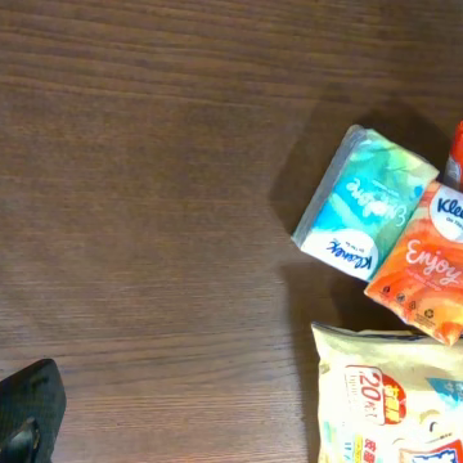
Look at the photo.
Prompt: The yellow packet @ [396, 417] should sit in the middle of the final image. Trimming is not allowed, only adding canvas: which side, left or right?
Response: right

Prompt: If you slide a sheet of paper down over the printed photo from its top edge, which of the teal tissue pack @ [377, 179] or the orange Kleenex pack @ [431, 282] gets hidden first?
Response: the teal tissue pack

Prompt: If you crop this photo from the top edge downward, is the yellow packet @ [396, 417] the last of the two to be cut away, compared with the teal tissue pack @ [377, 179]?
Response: yes

